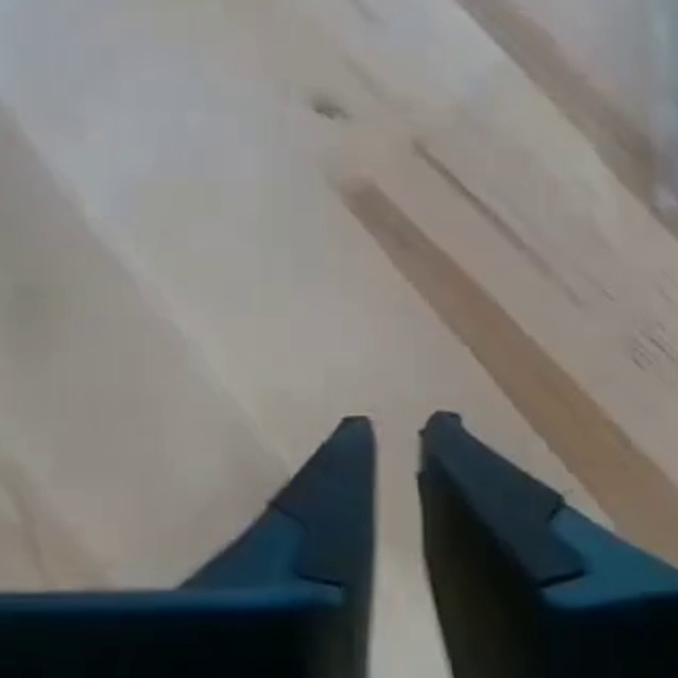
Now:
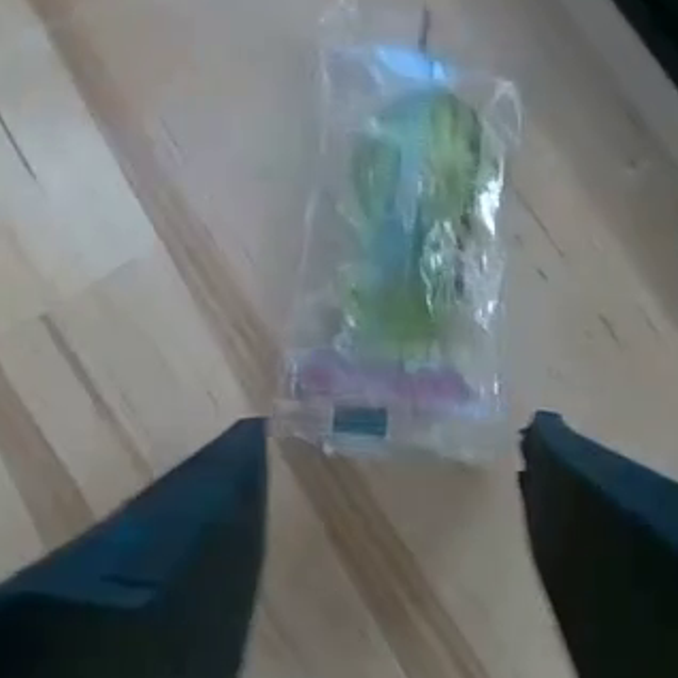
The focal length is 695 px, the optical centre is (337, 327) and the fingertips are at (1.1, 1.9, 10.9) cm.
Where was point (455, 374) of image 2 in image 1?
out of view
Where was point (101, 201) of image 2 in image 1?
[442, 28]
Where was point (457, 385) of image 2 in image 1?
out of view
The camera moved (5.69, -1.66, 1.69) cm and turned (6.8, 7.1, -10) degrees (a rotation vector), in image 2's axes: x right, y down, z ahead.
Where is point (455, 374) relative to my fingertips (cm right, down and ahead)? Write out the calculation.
Same point in image 1: out of view, so can't triangulate
Estimated depth ≈ 12.3 cm
Right of the camera = (x - centre x) × depth / focal length = (455 - 337) × 12.3 / 695 = 2.1 cm
Down from the camera = (y - centre y) × depth / focal length = (374 - 327) × 12.3 / 695 = 0.8 cm
From the fingertips = (right, down, depth) - fingertips = (2.1, 0.8, 12.3) - (1.1, 1.9, 10.9) = (1.0, -1.1, 1.4) cm
If I closed now, would that point be between the fingertips? no
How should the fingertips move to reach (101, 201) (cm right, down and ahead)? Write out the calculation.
Same point in image 1: (442, 28)
Lens distortion: small
With the camera's turn undone = (442, 28) rotated by (-6.8, -7.1, 10) degrees = (393, 139)
Shift in x = 393 - 101 = 292 px
Pixels from centre = 393 - 337 = 56 px
Depth = (focal length × move right - pixels from centre × move ahead) / shift = (695 × 5.69 - 56 × 1.69) / 292 = (3954.55 - 94.64) / 292 = 3859.91 / 292 = 13.2 cm
Right of the camera = (x - centre x) × depth / focal length = (101 - 337) × 13.2 / 695 = -4.5 cm
Down from the camera = (y - centre y) × depth / focal length = (201 - 327) × 13.2 / 695 = -2.4 cm
From the fingertips = (right, down, depth) - fingertips = (-4.5, -2.4, 13.2) - (1.1, 1.9, 10.9) = (-5.6, -4.3, 2.3) cm
If I closed now, would that point be between the fingertips? no
